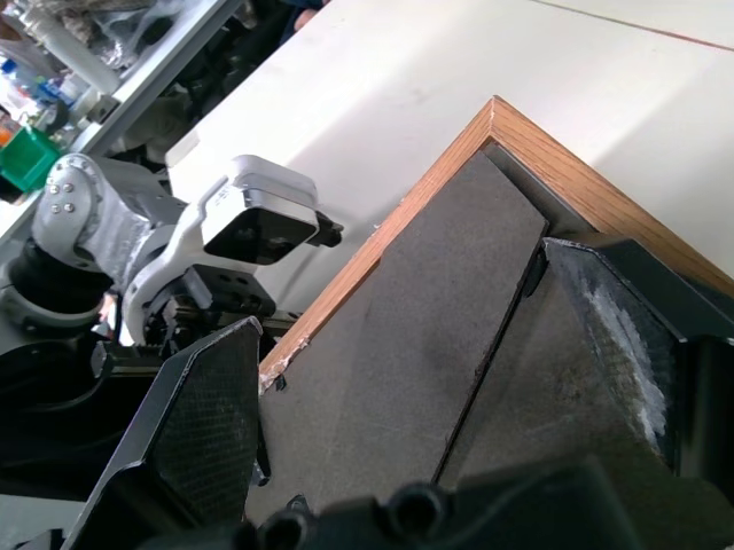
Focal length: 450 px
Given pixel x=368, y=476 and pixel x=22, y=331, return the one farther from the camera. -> pixel x=22, y=331
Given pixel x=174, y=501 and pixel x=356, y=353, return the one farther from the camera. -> pixel x=356, y=353
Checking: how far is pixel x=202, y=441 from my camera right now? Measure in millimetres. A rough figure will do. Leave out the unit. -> 74
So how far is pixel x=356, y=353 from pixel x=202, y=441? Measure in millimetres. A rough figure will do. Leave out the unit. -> 89
